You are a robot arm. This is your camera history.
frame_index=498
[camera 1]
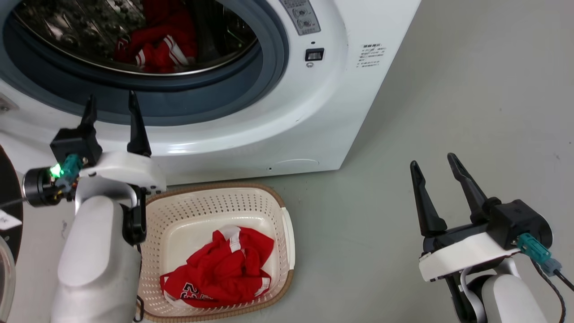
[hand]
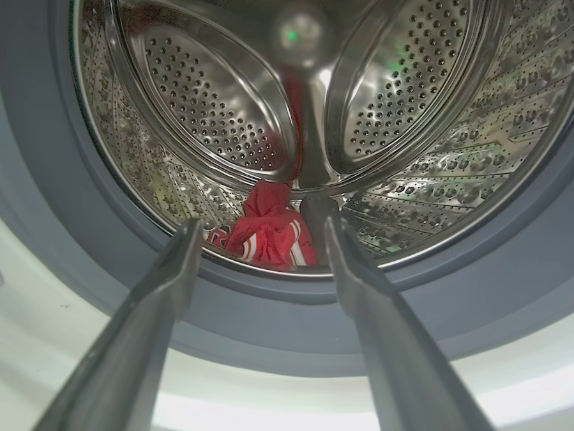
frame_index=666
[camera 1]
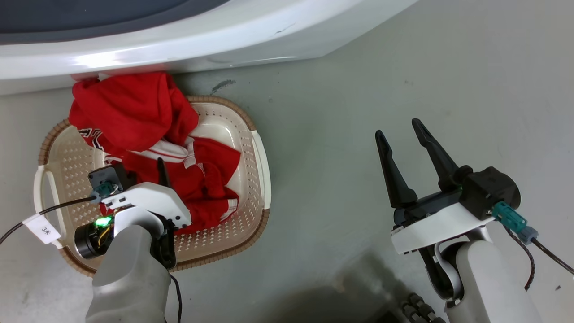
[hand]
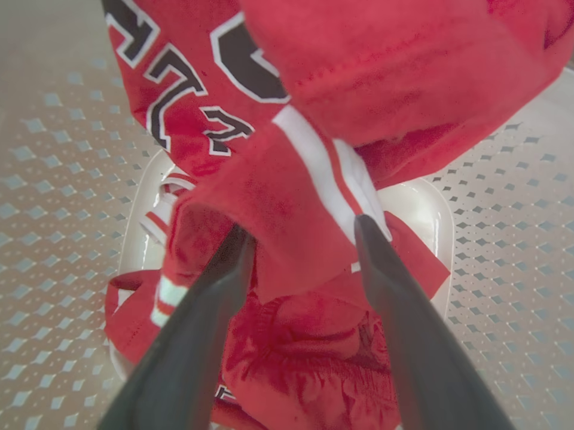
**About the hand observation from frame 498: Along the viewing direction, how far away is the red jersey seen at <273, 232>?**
33.5 cm.

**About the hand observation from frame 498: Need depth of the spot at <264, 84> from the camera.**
46.8 cm.

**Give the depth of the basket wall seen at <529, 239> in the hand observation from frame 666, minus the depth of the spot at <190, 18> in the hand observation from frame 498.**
-25.2 cm.

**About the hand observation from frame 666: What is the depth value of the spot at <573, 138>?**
12.5 cm.

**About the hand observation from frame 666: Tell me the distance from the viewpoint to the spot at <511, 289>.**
18.4 cm.

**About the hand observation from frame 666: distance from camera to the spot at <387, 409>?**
17.7 cm.

